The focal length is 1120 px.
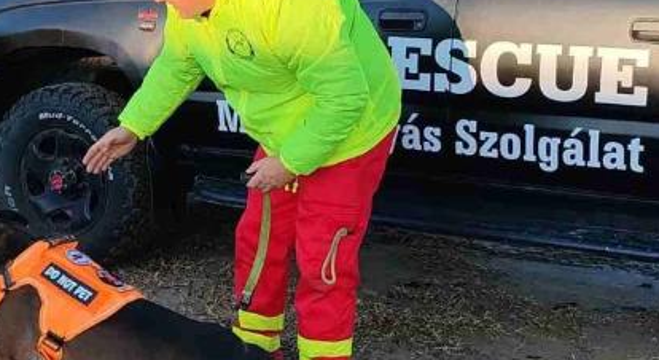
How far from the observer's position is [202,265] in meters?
5.23

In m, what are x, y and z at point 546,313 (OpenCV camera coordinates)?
(0.91, 0.56, 4.87)

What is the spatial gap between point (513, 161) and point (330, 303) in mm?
1022

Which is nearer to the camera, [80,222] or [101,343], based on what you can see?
[101,343]

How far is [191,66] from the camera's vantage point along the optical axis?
361cm

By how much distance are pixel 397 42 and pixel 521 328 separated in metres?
1.30

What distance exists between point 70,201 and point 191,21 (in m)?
1.83

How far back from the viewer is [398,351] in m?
4.34

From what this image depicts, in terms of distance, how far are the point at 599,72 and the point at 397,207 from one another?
0.92 metres

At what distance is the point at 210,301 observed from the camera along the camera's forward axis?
187 inches

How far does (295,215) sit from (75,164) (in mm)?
1547

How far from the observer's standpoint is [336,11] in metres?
3.20

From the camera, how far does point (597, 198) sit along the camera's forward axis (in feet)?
13.6

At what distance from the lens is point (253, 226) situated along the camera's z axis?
149 inches

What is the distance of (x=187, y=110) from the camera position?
4747 millimetres

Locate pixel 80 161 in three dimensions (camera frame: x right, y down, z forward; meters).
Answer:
(-1.11, -0.08, 4.90)

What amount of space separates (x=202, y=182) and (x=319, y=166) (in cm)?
154

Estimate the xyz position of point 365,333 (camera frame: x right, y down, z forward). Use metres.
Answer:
(0.14, 0.60, 4.48)

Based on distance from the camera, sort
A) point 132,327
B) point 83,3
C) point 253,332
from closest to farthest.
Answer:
point 132,327 < point 253,332 < point 83,3

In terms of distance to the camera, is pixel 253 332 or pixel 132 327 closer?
pixel 132 327

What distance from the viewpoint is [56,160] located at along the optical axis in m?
4.91

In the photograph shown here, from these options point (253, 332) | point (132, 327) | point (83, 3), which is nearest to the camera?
point (132, 327)

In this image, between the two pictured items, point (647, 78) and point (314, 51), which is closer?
point (314, 51)
